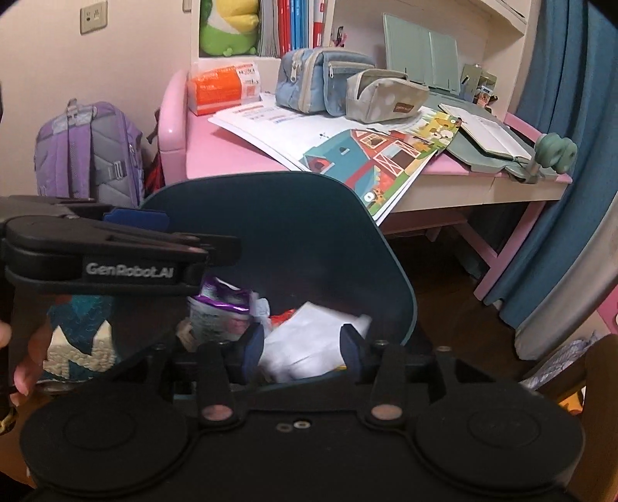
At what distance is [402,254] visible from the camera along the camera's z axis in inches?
52.08

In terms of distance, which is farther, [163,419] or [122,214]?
[122,214]

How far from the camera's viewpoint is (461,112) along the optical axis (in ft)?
1.661

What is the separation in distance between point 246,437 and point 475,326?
1280 millimetres

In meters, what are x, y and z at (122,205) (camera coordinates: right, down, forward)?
(-0.459, -0.147, 0.621)

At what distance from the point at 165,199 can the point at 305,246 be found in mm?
177

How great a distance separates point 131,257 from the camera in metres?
0.092

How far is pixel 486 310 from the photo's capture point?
112.2 cm

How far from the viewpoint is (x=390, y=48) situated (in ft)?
1.947

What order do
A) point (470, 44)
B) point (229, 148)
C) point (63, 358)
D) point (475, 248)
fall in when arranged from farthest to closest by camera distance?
point (475, 248) → point (470, 44) → point (63, 358) → point (229, 148)

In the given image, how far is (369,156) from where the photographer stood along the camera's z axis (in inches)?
12.86

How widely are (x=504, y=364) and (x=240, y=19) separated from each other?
4.695ft

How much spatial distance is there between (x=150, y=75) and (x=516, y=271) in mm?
1467

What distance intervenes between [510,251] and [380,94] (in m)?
0.987

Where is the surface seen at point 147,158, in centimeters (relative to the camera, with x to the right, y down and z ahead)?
(-44.8, -30.2, 70.9)

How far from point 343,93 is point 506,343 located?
1.204 metres

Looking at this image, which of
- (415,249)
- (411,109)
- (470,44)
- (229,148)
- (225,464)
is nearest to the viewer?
(225,464)

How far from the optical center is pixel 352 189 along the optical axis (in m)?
0.310

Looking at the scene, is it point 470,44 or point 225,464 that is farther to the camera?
point 470,44

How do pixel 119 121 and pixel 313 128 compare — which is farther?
pixel 119 121

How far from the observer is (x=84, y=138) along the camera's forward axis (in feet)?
1.697

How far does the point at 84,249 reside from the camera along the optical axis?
3.03 inches

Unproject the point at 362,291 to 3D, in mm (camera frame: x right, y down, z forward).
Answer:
(61, 29, 289)
